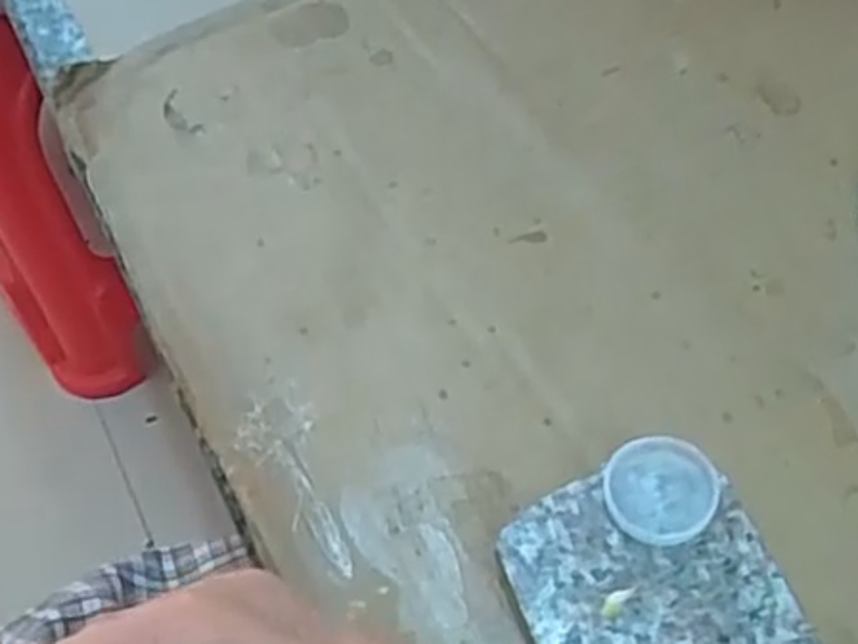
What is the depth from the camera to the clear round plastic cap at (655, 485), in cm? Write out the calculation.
Edges: (601, 487), (723, 487)
Actual size parallel to the image plane ~ 3.0 cm
Size in the image = 723 - 601 = 122 px
Focal length ~ 1070 px
Depth = focal length * actual size / size in the image = 1070 * 3.0 / 122 = 26.3 cm
